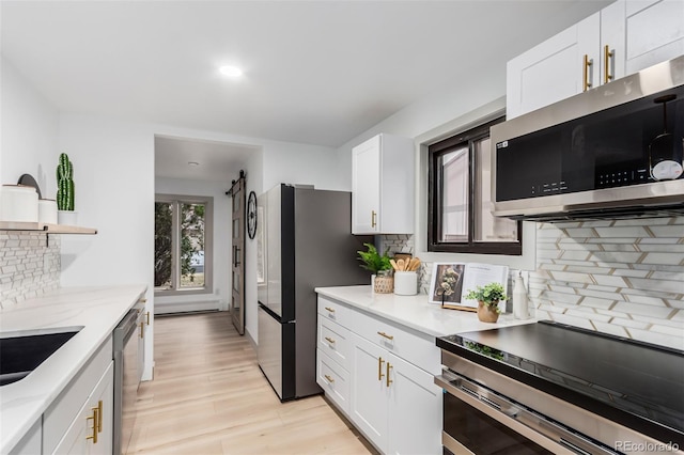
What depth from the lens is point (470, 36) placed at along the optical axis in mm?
1941

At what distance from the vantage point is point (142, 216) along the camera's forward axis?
3.32m

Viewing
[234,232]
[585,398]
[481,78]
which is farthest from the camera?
[234,232]

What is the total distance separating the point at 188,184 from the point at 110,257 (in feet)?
11.7

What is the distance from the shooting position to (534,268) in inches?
72.9

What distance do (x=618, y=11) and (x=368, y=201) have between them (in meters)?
1.87

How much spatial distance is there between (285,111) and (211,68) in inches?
33.9

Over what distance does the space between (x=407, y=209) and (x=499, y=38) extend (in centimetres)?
130

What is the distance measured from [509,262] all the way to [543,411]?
1090 mm

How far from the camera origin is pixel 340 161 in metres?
4.20

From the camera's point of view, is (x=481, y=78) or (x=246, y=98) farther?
(x=246, y=98)

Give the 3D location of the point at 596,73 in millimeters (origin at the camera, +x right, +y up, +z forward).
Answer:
(926, 561, 1291)

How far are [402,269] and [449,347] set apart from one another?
1.21m

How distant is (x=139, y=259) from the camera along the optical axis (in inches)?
129

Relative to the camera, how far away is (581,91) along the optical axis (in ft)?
4.36

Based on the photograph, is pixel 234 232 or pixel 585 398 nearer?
pixel 585 398

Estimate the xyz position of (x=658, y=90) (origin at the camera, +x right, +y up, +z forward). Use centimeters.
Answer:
(92, 40, 103)

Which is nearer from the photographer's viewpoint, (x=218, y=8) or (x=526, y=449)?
(x=526, y=449)

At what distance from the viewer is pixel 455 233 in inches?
104

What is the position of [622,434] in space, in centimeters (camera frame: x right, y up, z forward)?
(67, -49, 84)

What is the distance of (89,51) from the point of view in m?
2.08

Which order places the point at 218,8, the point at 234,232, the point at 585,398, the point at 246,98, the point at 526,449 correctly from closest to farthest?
the point at 585,398 < the point at 526,449 < the point at 218,8 < the point at 246,98 < the point at 234,232

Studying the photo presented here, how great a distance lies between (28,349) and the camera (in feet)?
5.16
